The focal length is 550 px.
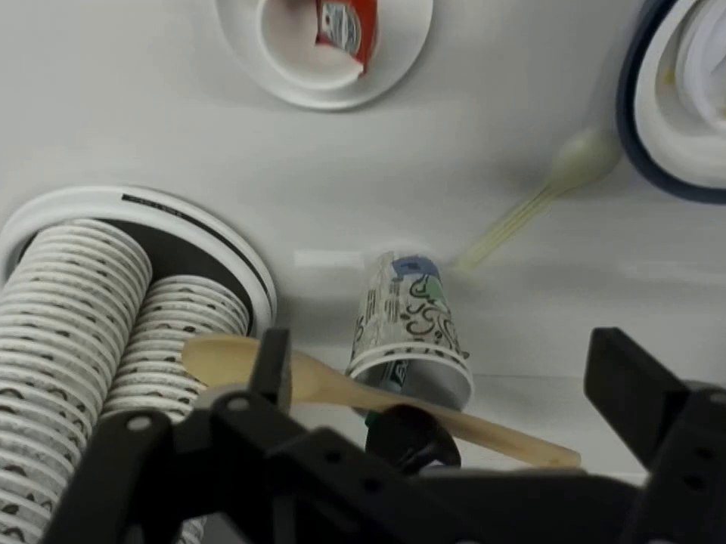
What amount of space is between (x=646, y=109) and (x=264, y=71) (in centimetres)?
21.1

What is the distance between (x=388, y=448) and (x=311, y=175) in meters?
0.19

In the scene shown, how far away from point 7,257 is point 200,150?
6.86 inches

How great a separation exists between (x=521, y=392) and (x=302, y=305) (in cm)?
24.9

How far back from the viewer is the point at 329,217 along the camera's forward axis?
0.41 metres

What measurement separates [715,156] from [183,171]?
0.33 meters

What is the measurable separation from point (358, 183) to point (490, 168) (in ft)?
0.30

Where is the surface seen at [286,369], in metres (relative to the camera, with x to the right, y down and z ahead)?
(-0.019, 0.024, 0.138)

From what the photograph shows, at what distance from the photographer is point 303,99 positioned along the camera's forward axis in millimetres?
334

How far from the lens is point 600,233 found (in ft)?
1.37

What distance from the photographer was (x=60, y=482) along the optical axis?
284 millimetres

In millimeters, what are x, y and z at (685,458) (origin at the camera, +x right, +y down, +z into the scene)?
(52, 30, 93)

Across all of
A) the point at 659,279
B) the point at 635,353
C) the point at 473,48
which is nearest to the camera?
the point at 635,353

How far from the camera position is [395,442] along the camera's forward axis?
34.7 cm

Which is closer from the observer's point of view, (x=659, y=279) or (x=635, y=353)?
(x=635, y=353)

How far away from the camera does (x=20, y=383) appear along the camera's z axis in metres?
0.29

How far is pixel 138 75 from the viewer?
334 millimetres

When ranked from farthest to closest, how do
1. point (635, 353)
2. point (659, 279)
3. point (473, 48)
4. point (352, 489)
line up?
point (659, 279) > point (473, 48) > point (635, 353) > point (352, 489)

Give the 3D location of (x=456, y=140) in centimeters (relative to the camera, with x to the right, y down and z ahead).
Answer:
(6.0, -8.6, 36.4)

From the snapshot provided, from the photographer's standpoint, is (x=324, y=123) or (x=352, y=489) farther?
(x=324, y=123)

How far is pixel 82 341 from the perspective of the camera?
331mm

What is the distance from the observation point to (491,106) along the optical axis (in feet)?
1.14
